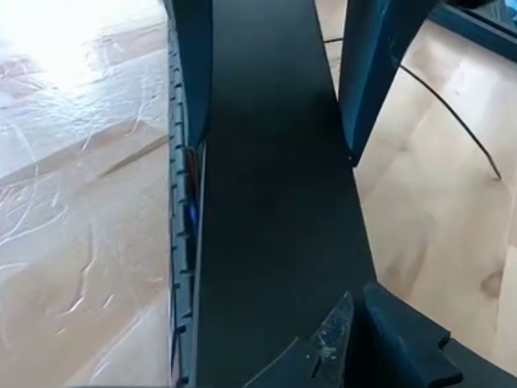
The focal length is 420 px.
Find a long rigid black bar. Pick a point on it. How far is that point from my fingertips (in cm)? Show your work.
Where the fingertips would meet: at (356, 305), depth ~ 11.0 cm
Long rigid black bar: at (285, 257), depth ~ 11.2 cm
Forward = object depth - fingertip depth = 11.2 - 11.0 = 0.2 cm
Right of the fingertips ~ -1.9 cm
Down from the fingertips ~ -1.3 cm
Total distance = sqrt(forward**2 + right**2 + down**2) = sqrt(0.2**2 + (-1.9)**2 + (-1.3)**2) = 2.3 cm
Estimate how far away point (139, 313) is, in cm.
15.4
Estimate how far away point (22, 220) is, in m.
0.17
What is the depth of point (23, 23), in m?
0.25
